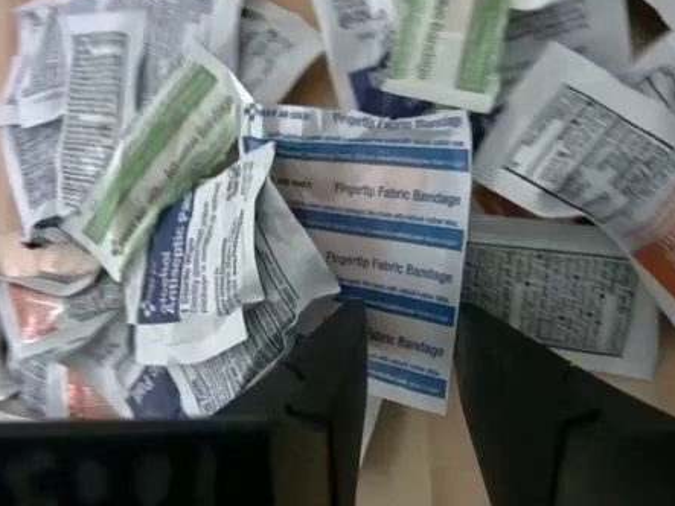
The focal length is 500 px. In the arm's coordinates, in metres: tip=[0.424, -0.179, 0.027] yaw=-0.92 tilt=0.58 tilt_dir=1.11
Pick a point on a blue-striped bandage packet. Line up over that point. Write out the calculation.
Blue-striped bandage packet: pixel (393, 240)
Where the gripper would land: (411, 324)
Offset right in the picture ≈ 0.000 m
Offset up in the picture ≈ 0.016 m
Picture right, in the arm's axes = (cos(yaw), sin(yaw)) = (cos(-0.92), sin(-0.92)) = (0.606, -0.796)
Picture up, in the arm's axes = (-sin(yaw), cos(yaw)) = (0.796, 0.606)
Move = offset right · picture right + offset up · picture up = 0.000 · (0.606, -0.796) + 0.016 · (0.796, 0.606) = (0.013, 0.010) m
Goal = tip + move = (0.424, -0.179) + (0.013, 0.010) = (0.437, -0.169) m
Distance to move = √(0.013² + 0.010²) = 0.016 m
Lined up before moving (within 0.02 m)? 0.016 < 0.02, so yes
